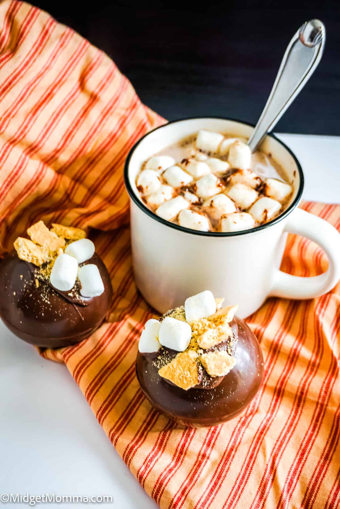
Which is of larger size, the black rim of mug @ (211, 233) or the mini marshmallow @ (63, 272)? black rim of mug
the graham cracker piece @ (182, 370), width
[centimeters] Digits only. 1.7
Looking at the chocolate sphere @ (207, 398), how wide is it? [centimeters] Digits only. 5.5
open gripper how much for the mini marshmallow @ (63, 272)? [centimeters] Digits only. 1.3
please estimate depth for the graham cracker piece @ (182, 370)
[centimeters] Digits only. 34.0
